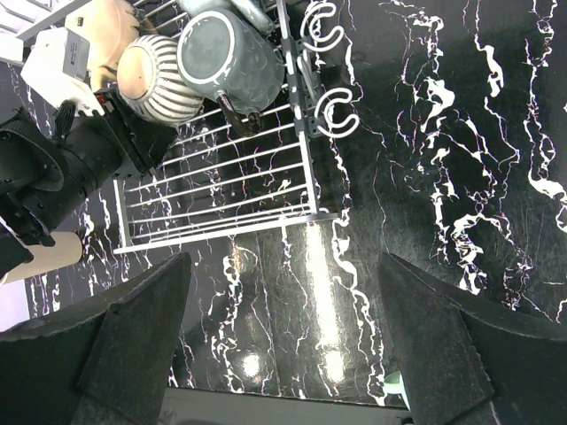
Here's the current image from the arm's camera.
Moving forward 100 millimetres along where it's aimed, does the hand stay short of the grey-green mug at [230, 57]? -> Yep.
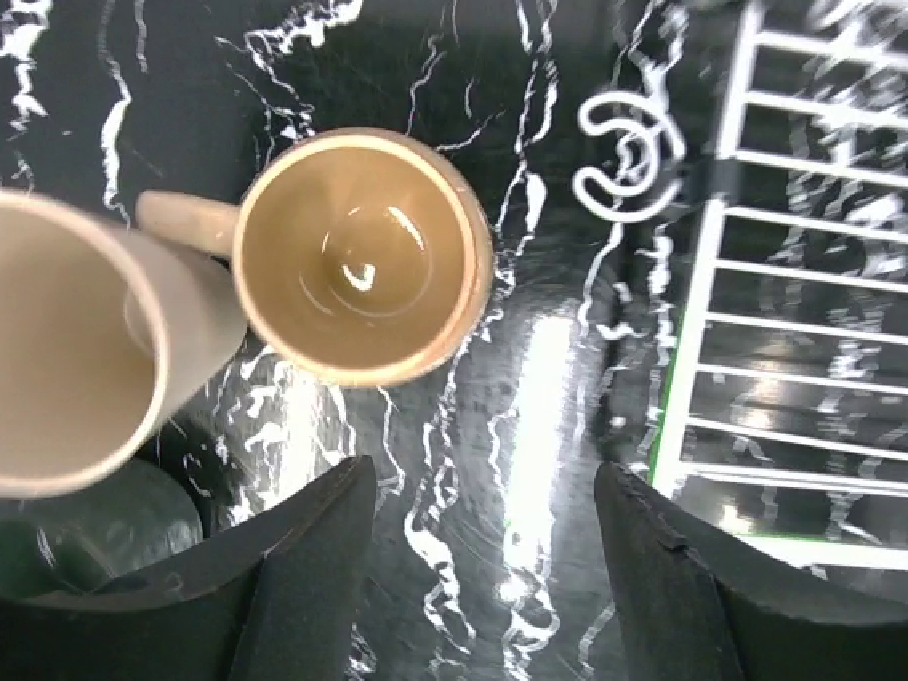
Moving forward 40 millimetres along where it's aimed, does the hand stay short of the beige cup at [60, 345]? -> Yep.
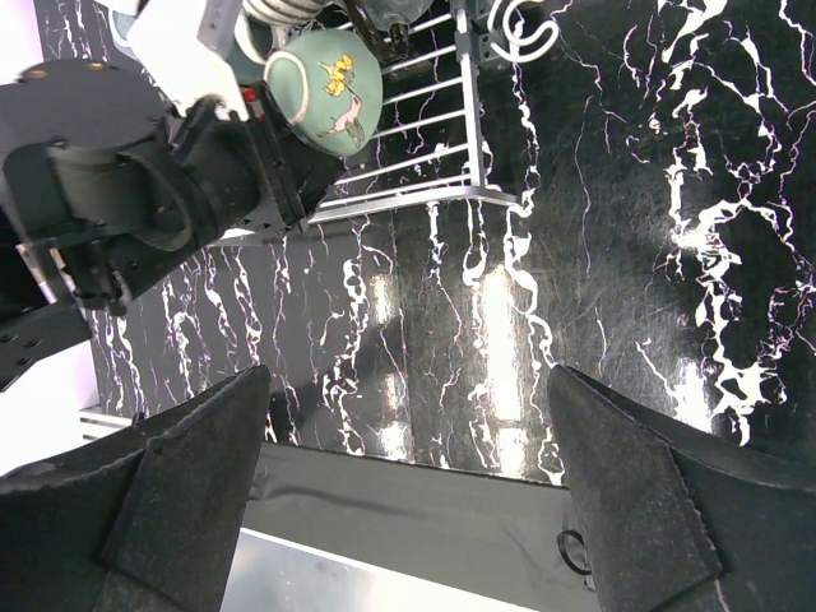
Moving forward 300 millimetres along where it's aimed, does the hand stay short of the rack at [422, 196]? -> Nope.
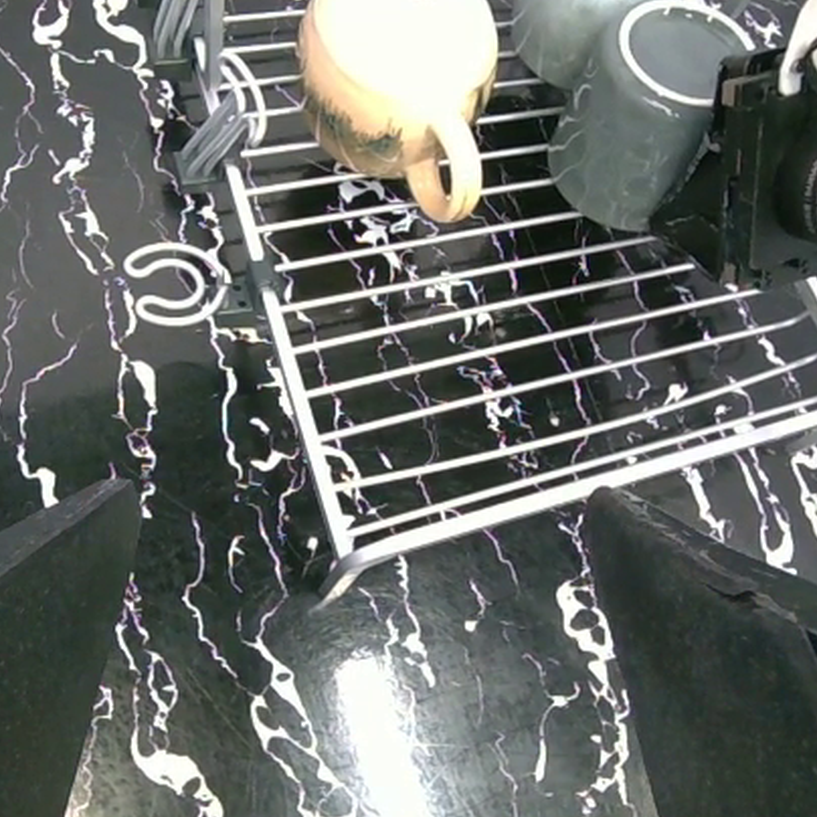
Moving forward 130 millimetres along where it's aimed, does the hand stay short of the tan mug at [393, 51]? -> Yep.
